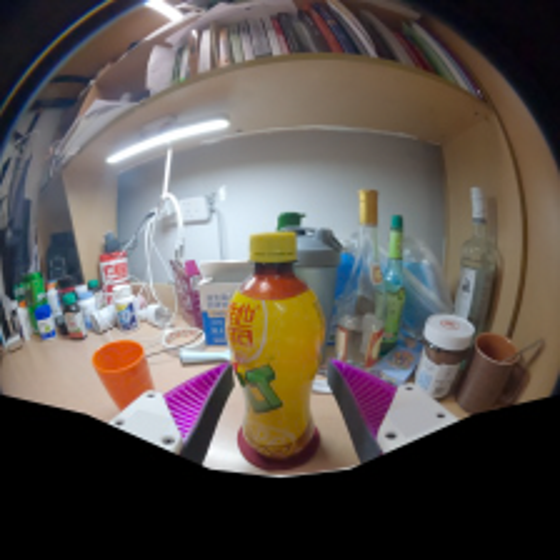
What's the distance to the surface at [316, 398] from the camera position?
26.5 centimetres
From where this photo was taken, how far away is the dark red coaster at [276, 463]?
15.6 centimetres
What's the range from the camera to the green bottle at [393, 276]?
32.8 centimetres
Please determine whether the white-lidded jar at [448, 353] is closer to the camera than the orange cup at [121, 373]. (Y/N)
N
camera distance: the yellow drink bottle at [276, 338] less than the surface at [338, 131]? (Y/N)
Y
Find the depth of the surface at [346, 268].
35.6 centimetres
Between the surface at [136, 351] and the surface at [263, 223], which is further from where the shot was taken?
the surface at [263, 223]
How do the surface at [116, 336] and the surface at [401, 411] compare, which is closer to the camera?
the surface at [401, 411]
